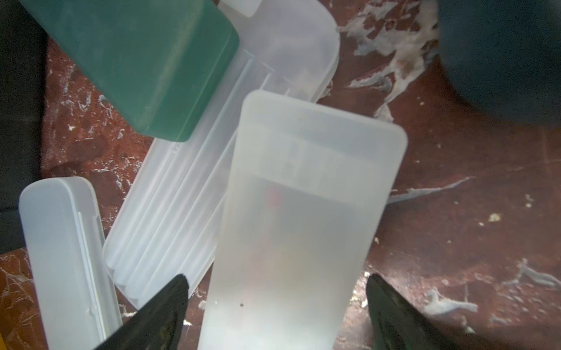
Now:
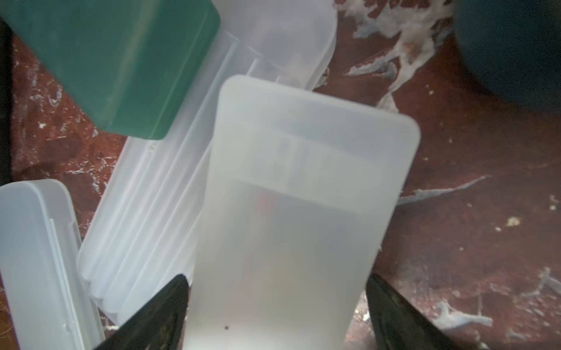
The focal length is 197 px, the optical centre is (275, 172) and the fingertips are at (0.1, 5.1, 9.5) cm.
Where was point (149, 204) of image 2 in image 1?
[171, 198]
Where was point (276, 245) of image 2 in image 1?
[286, 233]
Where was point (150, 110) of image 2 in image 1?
[179, 117]
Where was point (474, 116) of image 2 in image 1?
[459, 124]
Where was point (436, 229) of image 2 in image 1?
[426, 224]
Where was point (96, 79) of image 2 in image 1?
[135, 90]
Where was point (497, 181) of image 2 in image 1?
[480, 182]
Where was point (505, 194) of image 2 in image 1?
[487, 193]
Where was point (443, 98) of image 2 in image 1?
[432, 108]
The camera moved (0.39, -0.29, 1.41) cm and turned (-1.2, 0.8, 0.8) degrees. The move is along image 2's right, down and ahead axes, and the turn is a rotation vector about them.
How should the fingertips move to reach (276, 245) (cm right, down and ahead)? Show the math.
In image 1: (286, 233)
Lens distortion: small
Without the rotation = (286, 233) rotated by (1.2, -0.8, -0.8) degrees = (284, 228)
Shift in y = 228 - 245 = -17 px
Pixels from centre = 228 - 172 = 56 px
Depth = (focal length * move down - pixels from centre * move ahead) / shift = (197 * (-0.29) - 56 * 1.41) / (-17) = (-57.13 - 78.96) / (-17) = -136.09 / (-17) = 8.0 cm
Right of the camera ~ 0.0 cm
Down from the camera ~ 2.8 cm
From the fingertips = (right, down, depth) - fingertips = (0.0, 2.8, 8.0) - (0.1, 5.1, 9.5) = (-0.1, -2.3, -1.5) cm
Would closing now pinch that exact spot? no
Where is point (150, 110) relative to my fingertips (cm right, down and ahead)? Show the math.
In image 1: (179, 117)
Lens distortion: small
Without the rotation = (179, 117) rotated by (1.2, -0.8, -0.8) degrees = (174, 114)
Shift in x = 174 - 150 = 24 px
Pixels from centre = 174 - 275 = -101 px
Depth = (focal length * move right - pixels from centre * move ahead) / shift = (197 * 0.39 - (-101) * 1.41) / 24 = (76.83 - (-142.41)) / 24 = 219.24 / 24 = 9.1 cm
Right of the camera ~ -5.8 cm
Down from the camera ~ -2.6 cm
From the fingertips = (right, down, depth) - fingertips = (-5.8, -2.6, 9.1) - (0.1, 5.1, 9.5) = (-5.9, -7.7, -0.4) cm
Would closing now pinch that exact spot? no
